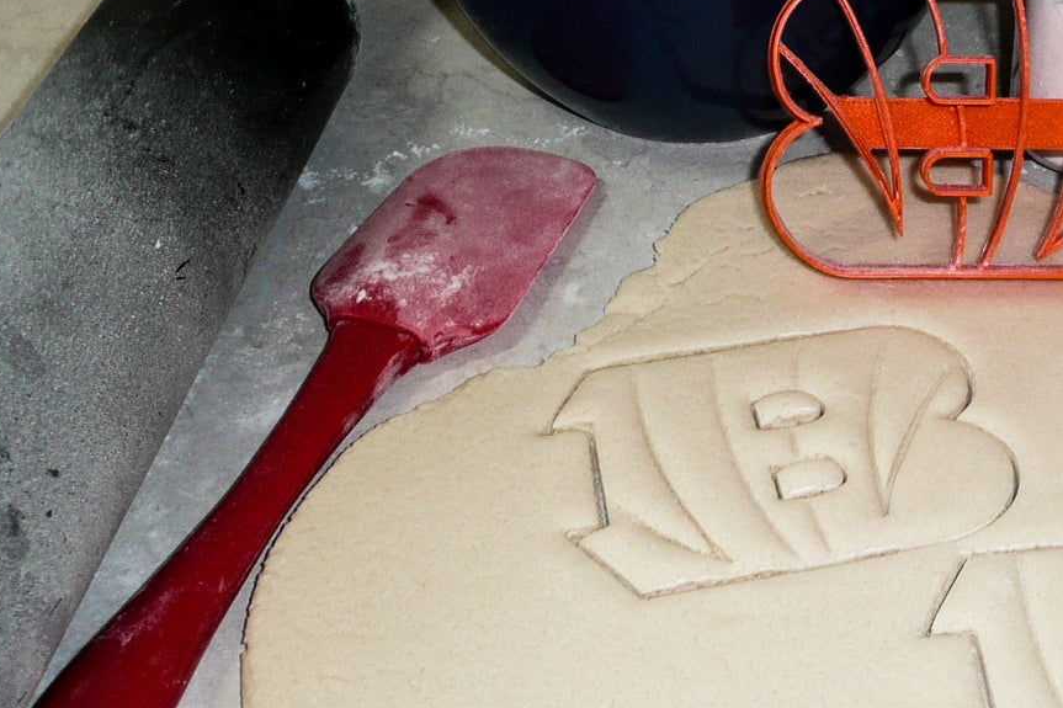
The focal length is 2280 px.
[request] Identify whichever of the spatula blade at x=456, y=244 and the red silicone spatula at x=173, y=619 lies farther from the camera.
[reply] the spatula blade
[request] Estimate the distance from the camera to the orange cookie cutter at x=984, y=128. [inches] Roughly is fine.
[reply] Around 21 inches.
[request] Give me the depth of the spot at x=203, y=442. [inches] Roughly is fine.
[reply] The camera is 20 inches from the spot at x=203, y=442.
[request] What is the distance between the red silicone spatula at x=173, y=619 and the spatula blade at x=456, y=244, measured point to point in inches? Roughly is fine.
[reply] Roughly 5 inches.
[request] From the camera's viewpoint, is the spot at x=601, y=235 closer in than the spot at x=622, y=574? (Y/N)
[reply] N
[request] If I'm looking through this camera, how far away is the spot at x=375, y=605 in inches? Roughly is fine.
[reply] I'd say 18 inches.
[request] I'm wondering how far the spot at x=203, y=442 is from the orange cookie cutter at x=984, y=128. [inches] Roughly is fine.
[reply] They're about 8 inches apart.
